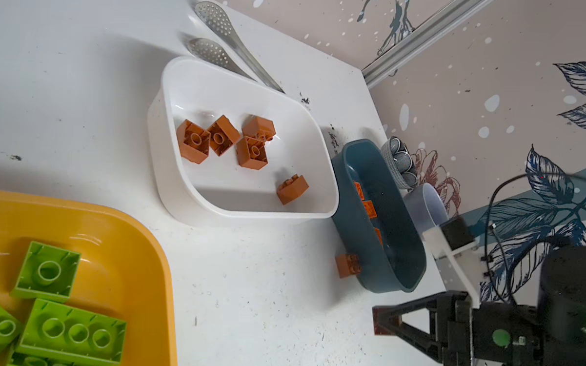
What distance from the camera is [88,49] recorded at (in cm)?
33.7

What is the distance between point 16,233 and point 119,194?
0.092 meters

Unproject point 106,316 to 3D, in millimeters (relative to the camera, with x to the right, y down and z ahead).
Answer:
(-140, 94, 235)

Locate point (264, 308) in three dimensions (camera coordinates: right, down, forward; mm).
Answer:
(-33, 136, 368)

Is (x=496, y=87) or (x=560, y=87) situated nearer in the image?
(x=560, y=87)

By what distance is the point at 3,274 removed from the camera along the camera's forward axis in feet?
0.695

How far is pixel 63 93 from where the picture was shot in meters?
0.300

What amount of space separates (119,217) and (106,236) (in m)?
0.026

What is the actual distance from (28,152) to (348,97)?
65.0 centimetres

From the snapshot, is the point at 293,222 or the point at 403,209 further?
the point at 403,209

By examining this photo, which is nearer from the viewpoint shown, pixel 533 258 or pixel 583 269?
pixel 583 269

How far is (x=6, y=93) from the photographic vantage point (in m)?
0.265

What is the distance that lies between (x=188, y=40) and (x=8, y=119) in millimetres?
249

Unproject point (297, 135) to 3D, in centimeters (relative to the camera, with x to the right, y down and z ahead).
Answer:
(0.7, -6.3, 49.4)

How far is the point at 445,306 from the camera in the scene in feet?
1.115

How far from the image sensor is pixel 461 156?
829 millimetres

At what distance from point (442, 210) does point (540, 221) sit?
0.664 ft

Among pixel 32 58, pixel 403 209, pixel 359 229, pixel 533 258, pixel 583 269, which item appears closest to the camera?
pixel 583 269

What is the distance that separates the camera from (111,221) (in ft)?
0.735

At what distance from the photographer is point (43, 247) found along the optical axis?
0.714ft

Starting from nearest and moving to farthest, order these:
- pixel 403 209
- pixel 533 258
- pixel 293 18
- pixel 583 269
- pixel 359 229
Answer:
pixel 583 269 < pixel 359 229 < pixel 403 209 < pixel 293 18 < pixel 533 258

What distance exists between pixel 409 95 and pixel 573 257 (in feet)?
2.289

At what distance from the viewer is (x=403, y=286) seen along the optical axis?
492 millimetres
